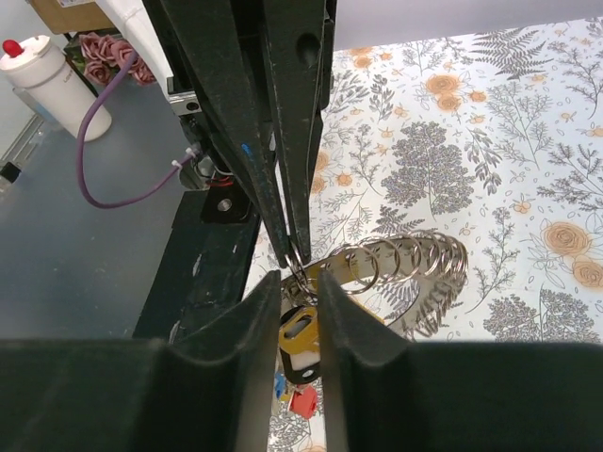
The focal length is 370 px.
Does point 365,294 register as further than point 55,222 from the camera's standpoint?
No

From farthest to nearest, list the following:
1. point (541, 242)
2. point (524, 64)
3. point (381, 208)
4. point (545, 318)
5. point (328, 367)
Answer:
point (524, 64) → point (381, 208) → point (541, 242) → point (545, 318) → point (328, 367)

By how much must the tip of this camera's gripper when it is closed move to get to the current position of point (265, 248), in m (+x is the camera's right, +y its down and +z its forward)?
(-0.043, 0.003, 0.301)

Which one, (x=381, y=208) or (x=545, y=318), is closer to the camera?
(x=545, y=318)

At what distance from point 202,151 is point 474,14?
0.511m

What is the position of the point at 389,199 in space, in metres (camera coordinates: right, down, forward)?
(0.106, -0.037, 0.446)

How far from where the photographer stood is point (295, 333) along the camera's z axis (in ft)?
0.530

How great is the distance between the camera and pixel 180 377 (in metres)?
0.042

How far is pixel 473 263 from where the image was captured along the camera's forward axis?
0.378 metres

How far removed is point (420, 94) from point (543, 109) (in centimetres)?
15.7

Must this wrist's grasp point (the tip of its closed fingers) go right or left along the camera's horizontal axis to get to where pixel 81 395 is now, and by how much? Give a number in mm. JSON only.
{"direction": "left", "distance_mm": 17}

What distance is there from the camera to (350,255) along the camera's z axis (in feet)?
0.514

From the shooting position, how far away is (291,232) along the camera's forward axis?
0.477ft

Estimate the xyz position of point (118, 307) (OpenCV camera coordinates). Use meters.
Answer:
(-0.229, 0.096, 0.458)

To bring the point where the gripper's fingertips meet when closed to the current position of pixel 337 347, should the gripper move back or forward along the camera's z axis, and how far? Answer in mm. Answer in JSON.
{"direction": "back", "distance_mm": 75}

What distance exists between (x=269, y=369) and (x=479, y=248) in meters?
0.341

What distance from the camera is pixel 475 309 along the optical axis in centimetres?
35.3

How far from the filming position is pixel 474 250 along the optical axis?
0.385 metres

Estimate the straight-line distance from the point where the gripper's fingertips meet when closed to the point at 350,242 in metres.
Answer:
0.283

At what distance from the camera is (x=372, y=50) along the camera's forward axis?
61.8 cm

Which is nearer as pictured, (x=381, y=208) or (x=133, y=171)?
(x=381, y=208)

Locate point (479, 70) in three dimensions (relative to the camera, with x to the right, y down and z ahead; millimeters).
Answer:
(257, -232, 531)

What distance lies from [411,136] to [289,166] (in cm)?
40.2

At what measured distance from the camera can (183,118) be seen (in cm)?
42.2

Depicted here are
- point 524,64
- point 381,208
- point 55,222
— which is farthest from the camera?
point 55,222

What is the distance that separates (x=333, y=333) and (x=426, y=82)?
0.547 metres

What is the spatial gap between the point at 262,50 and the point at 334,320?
0.296 feet
